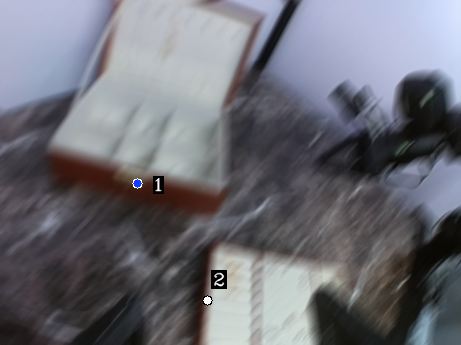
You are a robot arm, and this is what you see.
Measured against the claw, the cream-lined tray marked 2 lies left.
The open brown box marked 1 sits 8.6in from the gripper's fingertips.
